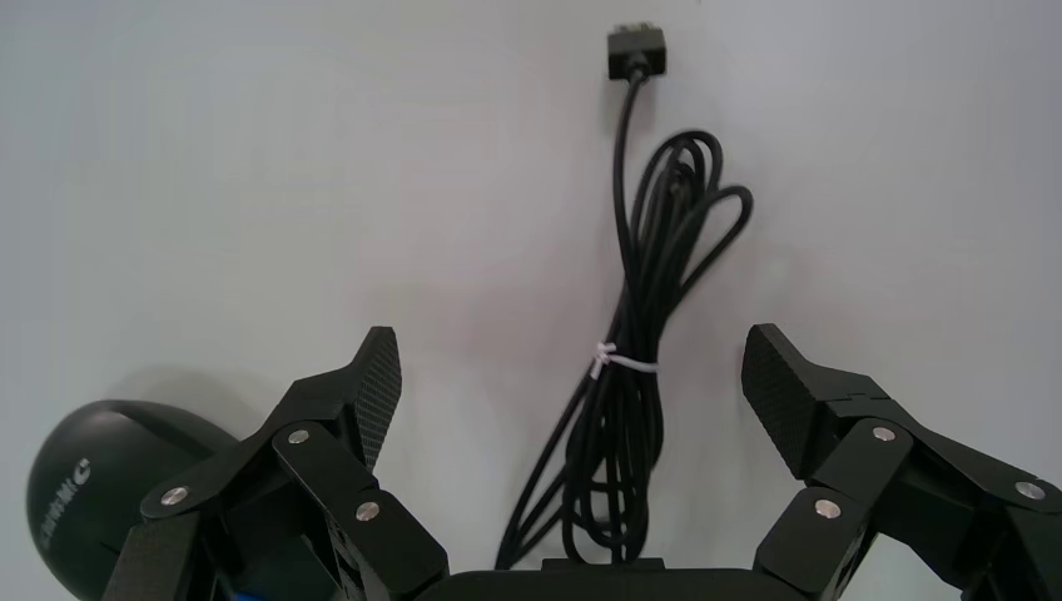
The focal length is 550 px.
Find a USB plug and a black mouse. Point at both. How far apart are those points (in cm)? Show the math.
USB plug: pixel (634, 54), depth ≈ 16.1 cm
Black mouse: pixel (77, 488), depth ≈ 17.9 cm
Gap in the image plane ≈ 22.6 cm
Depth gap = 17.9 − 16.1 = 1.8 cm
Total distance = √(gap in the image plane² + depth gap²) = √(22.6² + 1.8²) = 22.7 cm
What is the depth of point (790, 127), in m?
0.166
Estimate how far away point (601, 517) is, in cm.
17.7
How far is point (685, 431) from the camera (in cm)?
17.2
